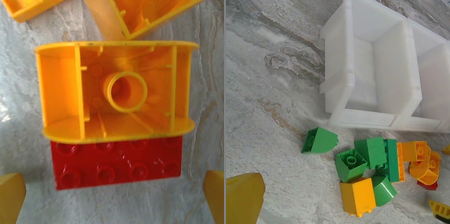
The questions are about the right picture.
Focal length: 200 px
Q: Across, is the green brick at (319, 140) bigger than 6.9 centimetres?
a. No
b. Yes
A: a.
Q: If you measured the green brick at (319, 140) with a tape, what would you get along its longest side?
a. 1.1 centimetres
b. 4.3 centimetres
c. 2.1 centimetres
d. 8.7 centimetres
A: b.
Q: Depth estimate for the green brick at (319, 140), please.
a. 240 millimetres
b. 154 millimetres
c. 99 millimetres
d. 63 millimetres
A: a.
